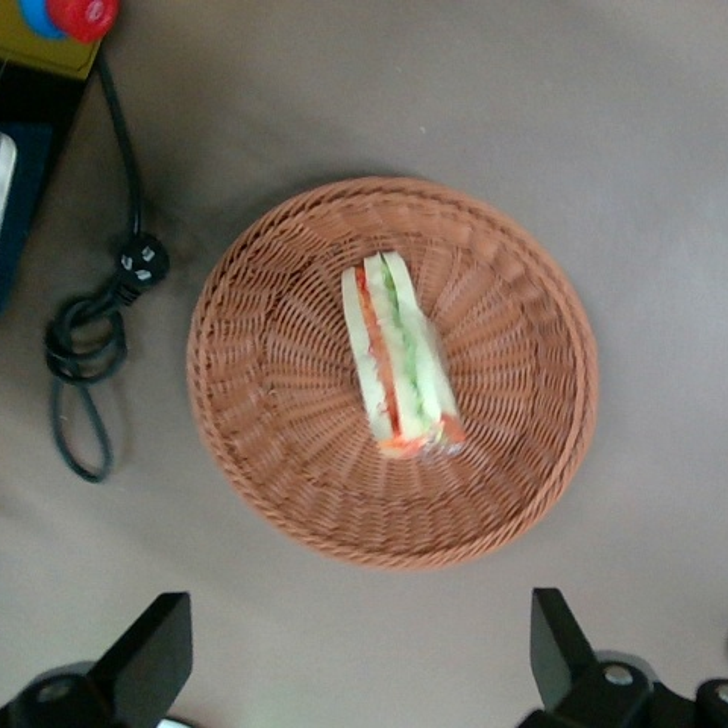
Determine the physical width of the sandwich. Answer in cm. 5.3 centimetres
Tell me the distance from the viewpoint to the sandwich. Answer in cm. 37.1 centimetres
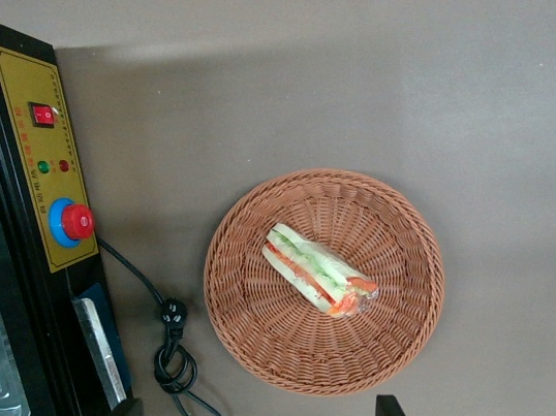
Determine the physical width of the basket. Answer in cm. 29.2 centimetres
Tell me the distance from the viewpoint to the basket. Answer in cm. 52.5 centimetres
